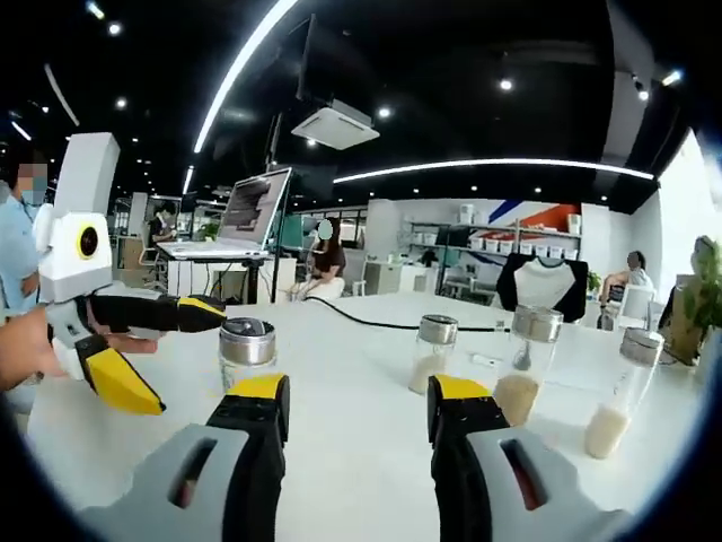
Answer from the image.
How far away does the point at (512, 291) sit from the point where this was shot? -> 91.5 cm.
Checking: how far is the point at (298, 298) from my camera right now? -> 209.3 cm.
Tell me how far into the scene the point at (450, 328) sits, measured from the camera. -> 23.9 cm.
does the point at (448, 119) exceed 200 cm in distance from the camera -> Yep.
